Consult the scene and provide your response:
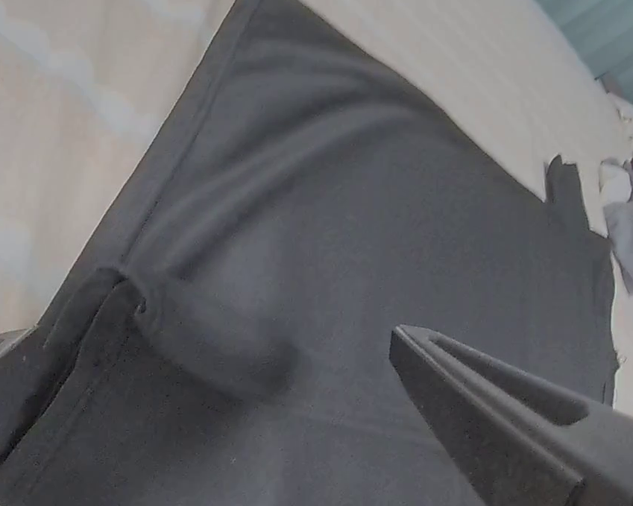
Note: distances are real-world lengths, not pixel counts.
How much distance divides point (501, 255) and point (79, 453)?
1.040 feet

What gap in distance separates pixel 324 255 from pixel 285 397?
0.072m

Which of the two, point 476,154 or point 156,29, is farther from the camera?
point 476,154

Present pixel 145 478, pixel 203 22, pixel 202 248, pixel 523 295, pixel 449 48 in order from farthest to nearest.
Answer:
pixel 449 48
pixel 523 295
pixel 203 22
pixel 202 248
pixel 145 478

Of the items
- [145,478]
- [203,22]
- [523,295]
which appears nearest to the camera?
[145,478]

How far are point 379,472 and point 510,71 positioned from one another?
540 mm

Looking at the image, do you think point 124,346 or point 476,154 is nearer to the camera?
point 124,346

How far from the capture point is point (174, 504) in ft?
0.438

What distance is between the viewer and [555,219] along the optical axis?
43.2 centimetres

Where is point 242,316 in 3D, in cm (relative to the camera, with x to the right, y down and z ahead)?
(-3.0, 2.7, 16.5)

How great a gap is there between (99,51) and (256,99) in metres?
0.087

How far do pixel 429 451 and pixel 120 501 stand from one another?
0.163m

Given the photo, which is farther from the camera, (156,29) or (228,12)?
(228,12)

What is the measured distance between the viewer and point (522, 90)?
1.696 ft

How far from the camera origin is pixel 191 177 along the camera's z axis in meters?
0.164

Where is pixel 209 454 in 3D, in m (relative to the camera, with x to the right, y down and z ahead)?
(-0.037, 0.079, 0.143)

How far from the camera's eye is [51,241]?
123 millimetres

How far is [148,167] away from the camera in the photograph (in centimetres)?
15.1

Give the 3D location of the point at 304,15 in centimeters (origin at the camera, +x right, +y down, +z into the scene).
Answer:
(-0.2, -16.1, 23.4)

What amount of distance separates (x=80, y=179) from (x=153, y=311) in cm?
6.1

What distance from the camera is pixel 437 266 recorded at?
0.262 metres

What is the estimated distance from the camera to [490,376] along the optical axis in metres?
0.084

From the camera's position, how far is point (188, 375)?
0.477ft
